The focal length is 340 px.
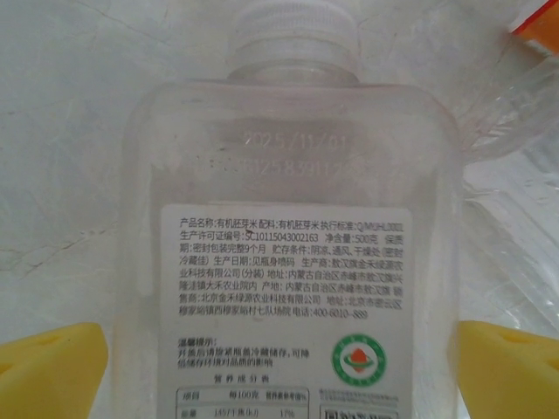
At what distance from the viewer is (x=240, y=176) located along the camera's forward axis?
0.08 metres

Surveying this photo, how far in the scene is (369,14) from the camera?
0.435 ft

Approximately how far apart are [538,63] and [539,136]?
0.093 ft

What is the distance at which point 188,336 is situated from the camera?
0.08 metres

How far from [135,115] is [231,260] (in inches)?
3.32

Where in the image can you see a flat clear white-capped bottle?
[288,157]

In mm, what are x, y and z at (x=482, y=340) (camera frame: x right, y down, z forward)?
(49, 31, 80)

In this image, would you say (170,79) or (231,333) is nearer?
(231,333)

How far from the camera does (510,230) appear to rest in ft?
0.43

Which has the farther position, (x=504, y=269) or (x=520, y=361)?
(x=504, y=269)

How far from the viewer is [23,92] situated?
134mm

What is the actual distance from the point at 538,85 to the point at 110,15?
170 millimetres

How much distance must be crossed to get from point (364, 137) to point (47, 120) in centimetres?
12.4

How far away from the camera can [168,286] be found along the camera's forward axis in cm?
8.0

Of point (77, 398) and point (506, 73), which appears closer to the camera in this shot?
point (77, 398)

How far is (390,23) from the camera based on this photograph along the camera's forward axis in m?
0.13

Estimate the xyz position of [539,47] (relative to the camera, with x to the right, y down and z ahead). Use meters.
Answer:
(0.102, -0.063, 0.131)

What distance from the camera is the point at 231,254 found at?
0.08m
